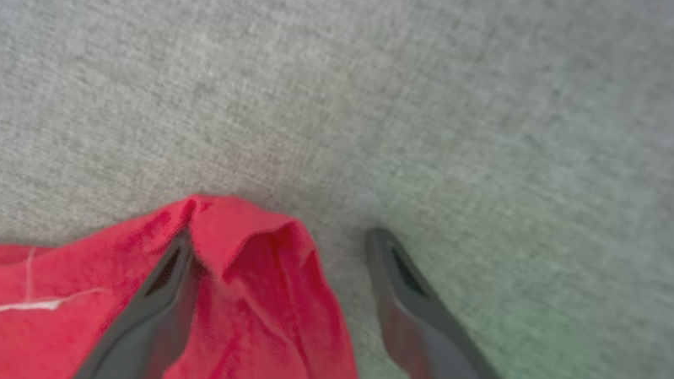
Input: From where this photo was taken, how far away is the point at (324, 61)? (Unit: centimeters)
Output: Somewhere near 8.6 centimeters.
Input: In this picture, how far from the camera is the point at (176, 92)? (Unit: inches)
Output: It's about 3.4 inches away.
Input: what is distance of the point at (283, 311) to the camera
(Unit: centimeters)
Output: 9.1 centimeters, roughly.
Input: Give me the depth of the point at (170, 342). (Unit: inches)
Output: Maybe 2.9 inches.
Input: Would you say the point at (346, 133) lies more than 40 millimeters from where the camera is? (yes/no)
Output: yes
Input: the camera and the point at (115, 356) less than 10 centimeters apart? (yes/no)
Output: yes
